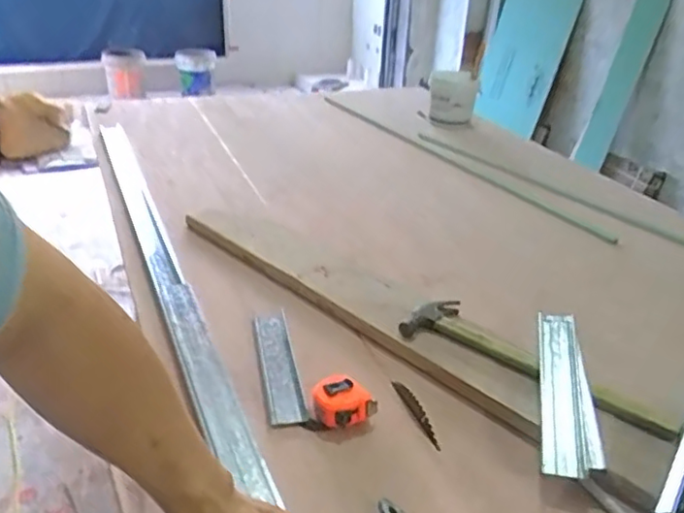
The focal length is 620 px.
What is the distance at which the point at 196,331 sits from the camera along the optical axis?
87.3 cm

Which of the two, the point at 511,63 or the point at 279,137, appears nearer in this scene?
the point at 279,137

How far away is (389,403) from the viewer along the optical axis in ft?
2.566

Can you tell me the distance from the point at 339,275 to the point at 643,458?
506mm

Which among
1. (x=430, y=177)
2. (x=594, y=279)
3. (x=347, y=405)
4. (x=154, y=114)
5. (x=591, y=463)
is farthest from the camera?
(x=154, y=114)

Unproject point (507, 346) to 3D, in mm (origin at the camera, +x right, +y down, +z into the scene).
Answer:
(223, 121, 823)

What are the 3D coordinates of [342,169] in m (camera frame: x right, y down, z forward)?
(0.001, -0.220, 1.570)

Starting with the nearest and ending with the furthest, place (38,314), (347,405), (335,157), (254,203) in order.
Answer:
(38,314)
(347,405)
(254,203)
(335,157)

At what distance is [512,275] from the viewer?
1178 mm

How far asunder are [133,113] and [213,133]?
0.916 ft

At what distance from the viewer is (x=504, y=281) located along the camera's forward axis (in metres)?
1.186

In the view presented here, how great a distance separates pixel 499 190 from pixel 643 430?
0.788 m

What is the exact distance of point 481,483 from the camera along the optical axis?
69.3 centimetres

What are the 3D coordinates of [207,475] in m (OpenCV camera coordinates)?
(-0.111, 0.180, 0.506)

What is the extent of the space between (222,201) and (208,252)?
206 mm

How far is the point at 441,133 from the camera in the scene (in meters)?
1.691

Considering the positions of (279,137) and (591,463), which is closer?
(591,463)

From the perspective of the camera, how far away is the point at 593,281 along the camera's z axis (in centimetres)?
109.2

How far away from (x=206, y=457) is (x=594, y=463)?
422mm

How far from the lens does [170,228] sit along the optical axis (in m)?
1.171

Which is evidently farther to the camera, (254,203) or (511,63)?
(511,63)

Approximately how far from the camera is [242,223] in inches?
46.86

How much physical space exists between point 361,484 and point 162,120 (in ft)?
4.414
